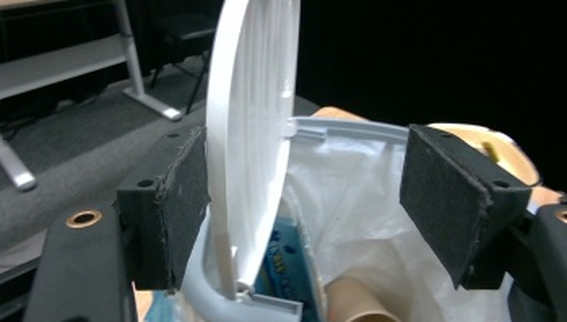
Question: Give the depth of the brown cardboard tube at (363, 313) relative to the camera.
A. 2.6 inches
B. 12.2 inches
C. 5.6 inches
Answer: B

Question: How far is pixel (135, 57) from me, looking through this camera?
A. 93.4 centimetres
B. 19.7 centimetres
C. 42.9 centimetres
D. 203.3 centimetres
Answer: D

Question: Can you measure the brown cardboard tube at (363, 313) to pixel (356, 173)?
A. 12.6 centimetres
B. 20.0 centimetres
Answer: A

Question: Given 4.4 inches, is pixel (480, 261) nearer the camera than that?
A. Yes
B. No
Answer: A

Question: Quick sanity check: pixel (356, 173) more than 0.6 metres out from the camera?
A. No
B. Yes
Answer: A

